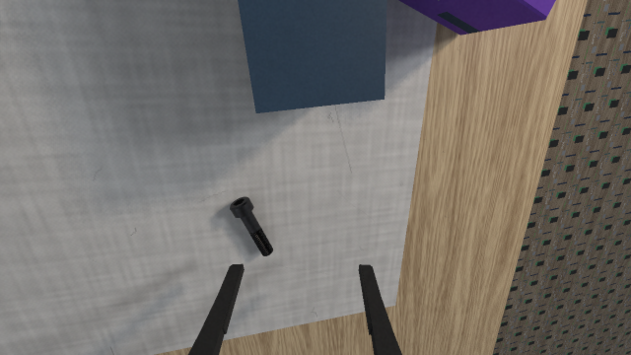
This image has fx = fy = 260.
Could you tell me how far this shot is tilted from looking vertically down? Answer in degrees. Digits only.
25
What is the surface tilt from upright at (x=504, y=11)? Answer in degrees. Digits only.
0
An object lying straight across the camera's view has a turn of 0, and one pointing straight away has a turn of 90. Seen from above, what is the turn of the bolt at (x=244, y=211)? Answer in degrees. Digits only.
69
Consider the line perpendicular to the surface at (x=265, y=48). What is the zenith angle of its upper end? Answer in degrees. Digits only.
0
